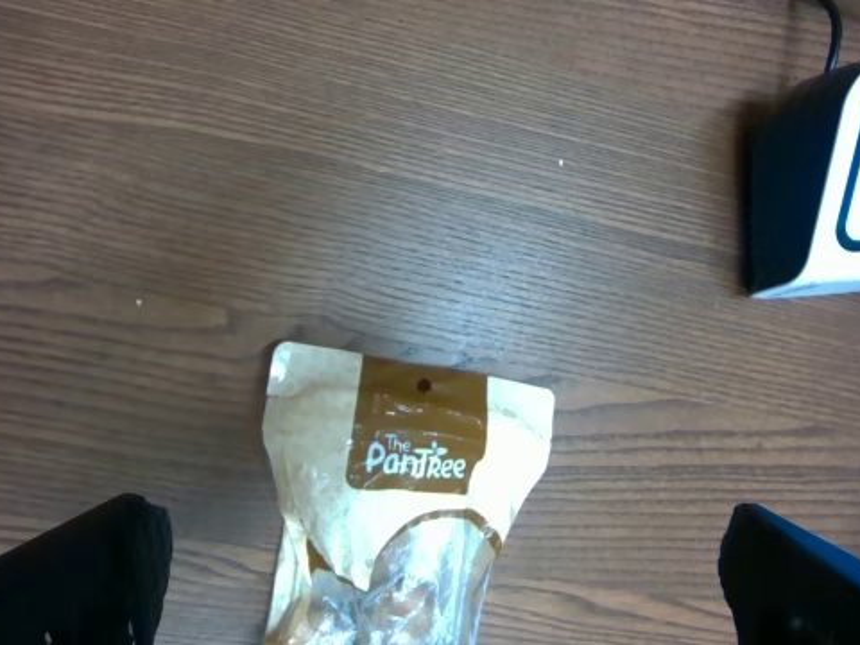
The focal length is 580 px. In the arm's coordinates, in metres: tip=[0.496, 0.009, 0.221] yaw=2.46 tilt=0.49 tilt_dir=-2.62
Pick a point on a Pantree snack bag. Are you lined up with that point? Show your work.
Pantree snack bag: at (407, 445)
Going straight down, the gripper lands at: (362, 389)
Error right in the image ≈ 0.023 m
Error up in the image ≈ -0.027 m
Image right, in the arm's axes = (cos(yaw), sin(yaw)) = (cos(2.46), sin(2.46)) = (-0.777, 0.630)
Image up, in the arm's axes = (-sin(yaw), cos(yaw)) = (-0.630, -0.777)
Move = error right × image right + error up × image up = 0.023 × (-0.777, 0.630) + (-0.027) × (-0.630, -0.777) = (-0.001, 0.035) m
Target = tip + move = (0.496, 0.009) + (-0.001, 0.035) = (0.495, 0.044) m
Distance to move = √((-0.001)² + 0.035²) = 0.035 m
Lined up (within 0.02 m)? 0.035 ≥ 0.02, so no
